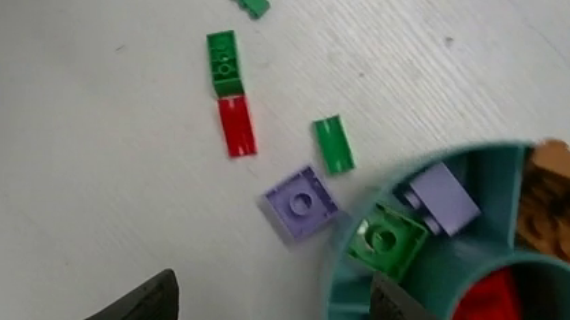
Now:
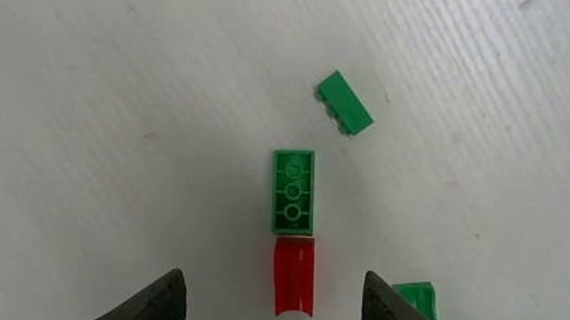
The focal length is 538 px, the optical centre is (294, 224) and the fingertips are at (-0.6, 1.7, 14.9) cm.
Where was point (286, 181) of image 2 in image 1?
[218, 53]
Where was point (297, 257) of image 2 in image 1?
[235, 104]
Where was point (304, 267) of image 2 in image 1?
[243, 116]
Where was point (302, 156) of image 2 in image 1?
[226, 35]
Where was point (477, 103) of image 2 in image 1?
out of view
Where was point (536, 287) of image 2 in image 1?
[414, 104]
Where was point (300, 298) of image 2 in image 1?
[245, 143]
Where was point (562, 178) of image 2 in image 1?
[409, 21]
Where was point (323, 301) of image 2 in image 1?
[262, 145]
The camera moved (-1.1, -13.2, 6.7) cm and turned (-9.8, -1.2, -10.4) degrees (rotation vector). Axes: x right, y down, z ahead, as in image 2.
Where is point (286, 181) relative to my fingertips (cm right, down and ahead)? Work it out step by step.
In image 1: (218, 53)
Lens distortion: small
With the camera's turn undone = (218, 53) rotated by (9.8, 1.2, 10.4) degrees = (267, -65)
Disparity in y = -65 − 181 = -246 px
Pixels from centre = -65 − 224 = -289 px
Depth = (focal length × move down − pixels from centre × move ahead) / disparity = (538 × (-13.2) − (-289) × 6.7) / (-246) = (-7101.6 − (-1936.3)) / (-246) = -5165.3 / (-246) = 21.0 cm
Right of the camera = (x − centre x) × depth / focal length = (286 − 294) × 21.0 / 538 = -0.3 cm
Down from the camera = (y − centre y) × depth / focal length = (181 − 224) × 21.0 / 538 = -1.7 cm
Offset = (right, down, depth) − fingertips = (-0.3, -1.7, 21.0) − (-0.6, 1.7, 14.9) = (0.3, -3.4, 6.1) cm
Between the fingers? no
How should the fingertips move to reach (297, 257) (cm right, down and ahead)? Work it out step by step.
In image 1: (235, 104)
Lens distortion: small
With the camera's turn undone = (235, 104) rotated by (9.8, 1.2, 10.4) degrees = (276, -5)
Disparity in y = -5 − 257 = -262 px
Pixels from centre = -5 − 224 = -229 px
Depth = (focal length × move down − pixels from centre × move ahead) / disparity = (538 × (-13.2) − (-229) × 6.7) / (-262) = (-7101.6 − (-1534.3)) / (-262) = -5567.3 / (-262) = 21.2 cm
Right of the camera = (x − centre x) × depth / focal length = (297 − 294) × 21.2 / 538 = 0.1 cm
Down from the camera = (y − centre y) × depth / focal length = (257 − 224) × 21.2 / 538 = 1.3 cm
Offset = (right, down, depth) − fingertips = (0.1, 1.3, 21.2) − (-0.6, 1.7, 14.9) = (0.7, -0.4, 6.3) cm
Between the fingers? no
